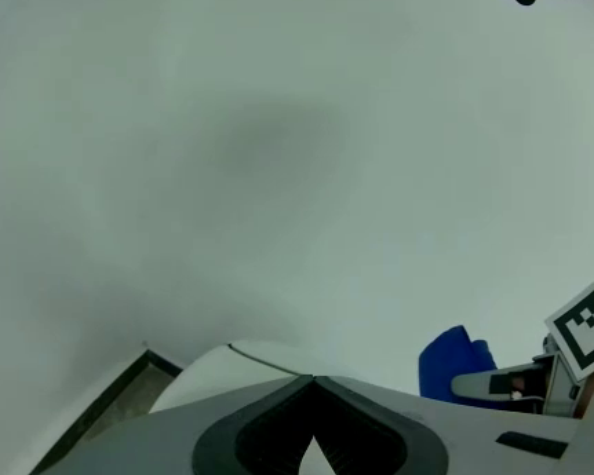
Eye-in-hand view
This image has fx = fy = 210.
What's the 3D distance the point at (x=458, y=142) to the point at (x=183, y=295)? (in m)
I'd say 0.82 metres.
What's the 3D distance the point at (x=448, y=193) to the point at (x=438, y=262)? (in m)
I'd say 0.16 metres.
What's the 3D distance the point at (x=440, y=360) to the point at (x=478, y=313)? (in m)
I'd say 0.39 metres.
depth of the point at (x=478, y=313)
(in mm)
Approximately 424 millimetres.
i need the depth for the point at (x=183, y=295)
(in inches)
Maybe 23 inches.
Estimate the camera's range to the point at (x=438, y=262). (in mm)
I'd say 432 millimetres.
